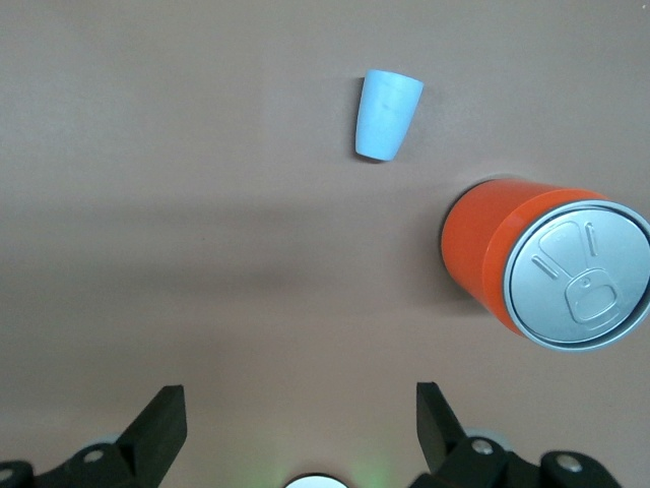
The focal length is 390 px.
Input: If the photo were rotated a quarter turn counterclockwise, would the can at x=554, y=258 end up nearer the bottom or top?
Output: top
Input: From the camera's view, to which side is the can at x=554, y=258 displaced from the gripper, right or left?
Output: right
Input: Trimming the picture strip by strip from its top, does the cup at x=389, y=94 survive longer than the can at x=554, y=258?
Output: no
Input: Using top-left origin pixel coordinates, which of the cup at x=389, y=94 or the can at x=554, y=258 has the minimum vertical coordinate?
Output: the cup
